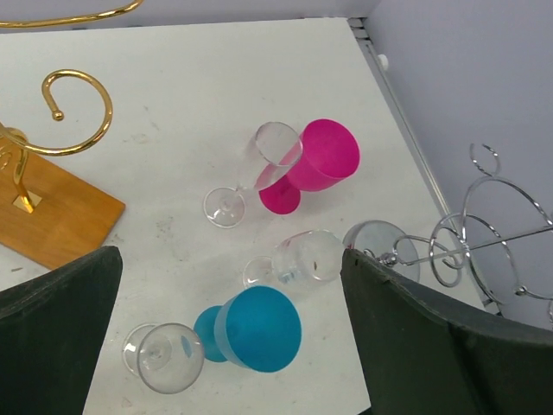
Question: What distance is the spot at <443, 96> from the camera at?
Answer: 0.78 m.

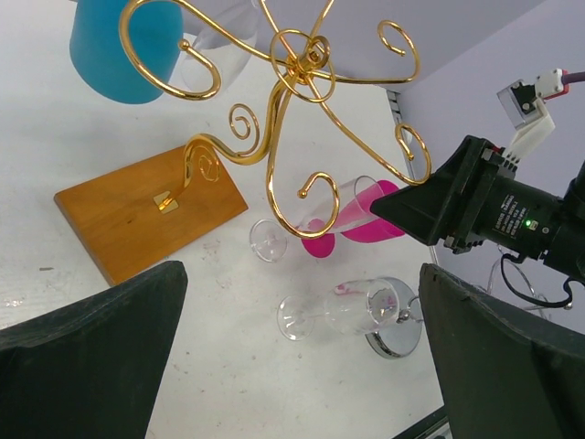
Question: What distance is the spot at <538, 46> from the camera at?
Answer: 0.75 m.

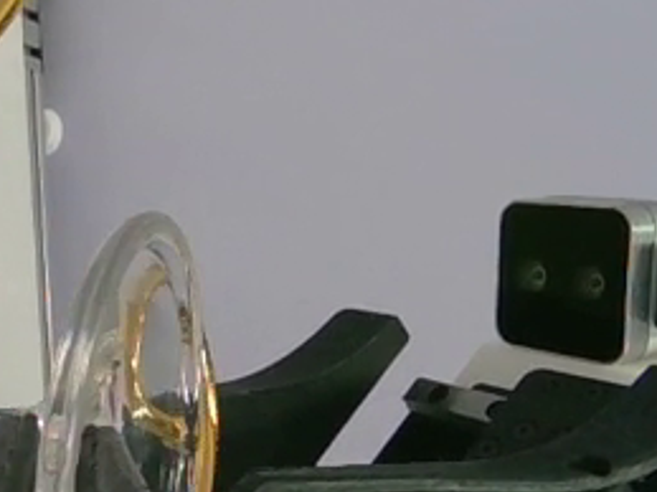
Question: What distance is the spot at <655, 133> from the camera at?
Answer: 0.81 m.

